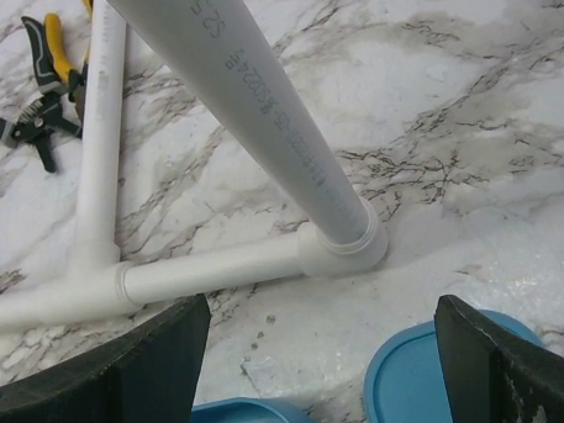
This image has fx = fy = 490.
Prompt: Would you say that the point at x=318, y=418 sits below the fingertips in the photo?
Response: Yes.

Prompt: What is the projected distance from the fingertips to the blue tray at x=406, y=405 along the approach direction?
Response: Roughly 2.1 cm ahead of the tips.

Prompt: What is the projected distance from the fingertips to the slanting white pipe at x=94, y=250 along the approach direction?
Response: Roughly 12.2 cm ahead of the tips.

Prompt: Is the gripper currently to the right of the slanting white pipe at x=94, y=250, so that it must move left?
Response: Yes.

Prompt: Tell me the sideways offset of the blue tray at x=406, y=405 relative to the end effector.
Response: It's 4.3 cm right.

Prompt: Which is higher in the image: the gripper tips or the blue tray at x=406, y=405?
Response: The gripper tips are higher in the image.

